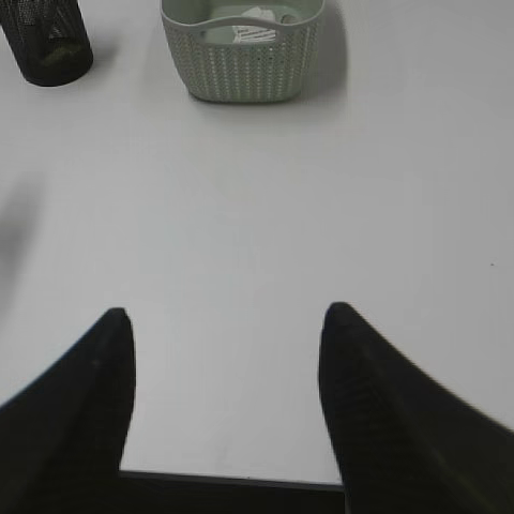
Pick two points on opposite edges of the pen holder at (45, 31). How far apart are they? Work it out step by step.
Actual span ≈ 7.4 cm
Opposite edges: (11, 47), (82, 24)
Apparent span = √((82 − 11)² + (47 − 24)²) = 75 px
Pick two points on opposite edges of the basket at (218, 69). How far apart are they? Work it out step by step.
Actual span ≈ 13.2 cm
Opposite edges: (171, 51), (316, 51)
Apparent span = 316 − 171 = 145 px
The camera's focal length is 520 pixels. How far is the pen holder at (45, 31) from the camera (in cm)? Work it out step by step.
Depth = focal length × actual span ÷ apparent span = 520 × 7.4 ÷ 75 = 51.3 cm
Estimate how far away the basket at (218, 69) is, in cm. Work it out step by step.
Depth = focal length × actual span ÷ apparent span = 520 × 13.2 ÷ 145 = 47.3 cm
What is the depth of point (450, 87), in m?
0.521
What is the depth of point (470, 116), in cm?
49.5
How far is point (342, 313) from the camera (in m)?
0.114
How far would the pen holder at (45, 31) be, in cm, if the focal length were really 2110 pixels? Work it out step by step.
Depth = focal length × actual span ÷ apparent span = 2110 × 7.4 ÷ 75 = 208.2 cm
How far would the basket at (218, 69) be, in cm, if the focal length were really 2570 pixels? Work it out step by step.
Depth = focal length × actual span ÷ apparent span = 2570 × 13.2 ÷ 145 = 234.0 cm
